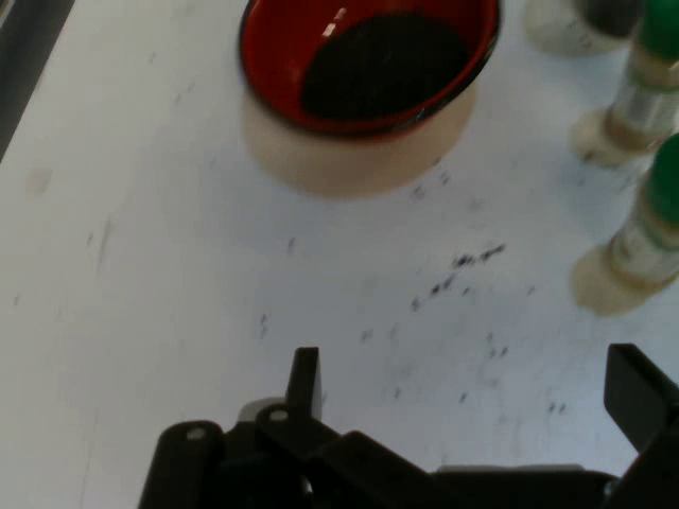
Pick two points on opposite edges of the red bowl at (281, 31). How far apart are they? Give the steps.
Real size ≈ 13.8 cm
Edge pixels: (243, 67), (482, 67)
Apparent size = 482 - 243 = 239 px
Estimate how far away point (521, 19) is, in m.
0.428
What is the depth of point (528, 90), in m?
0.405
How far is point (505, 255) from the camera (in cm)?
36.3
